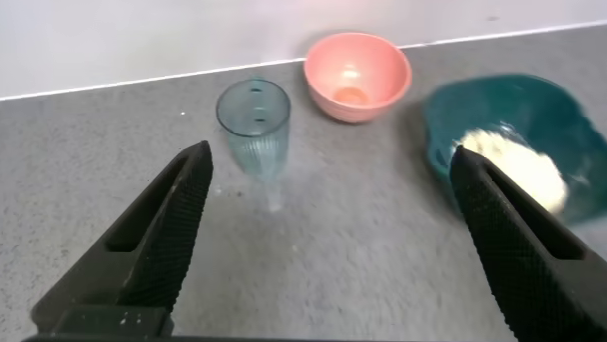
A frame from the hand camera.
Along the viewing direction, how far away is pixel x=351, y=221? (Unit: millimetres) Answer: 411
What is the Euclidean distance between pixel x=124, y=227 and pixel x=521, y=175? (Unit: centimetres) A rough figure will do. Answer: 46
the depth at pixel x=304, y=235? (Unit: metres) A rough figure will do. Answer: 0.40
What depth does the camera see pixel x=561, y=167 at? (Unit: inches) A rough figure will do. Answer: 16
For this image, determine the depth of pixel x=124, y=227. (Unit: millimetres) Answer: 80
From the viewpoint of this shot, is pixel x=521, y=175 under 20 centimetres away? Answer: no
